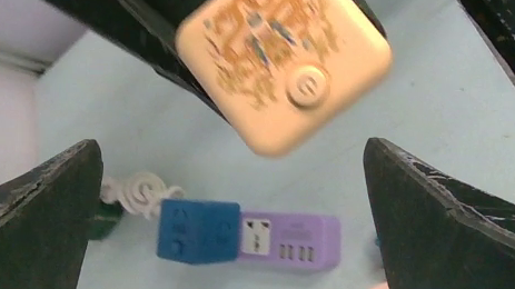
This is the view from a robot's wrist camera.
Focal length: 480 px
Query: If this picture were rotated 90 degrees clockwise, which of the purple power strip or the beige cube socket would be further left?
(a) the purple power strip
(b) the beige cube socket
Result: a
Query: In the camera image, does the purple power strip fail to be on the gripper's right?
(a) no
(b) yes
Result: a
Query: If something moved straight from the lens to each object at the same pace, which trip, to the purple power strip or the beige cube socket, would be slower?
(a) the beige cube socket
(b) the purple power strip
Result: b
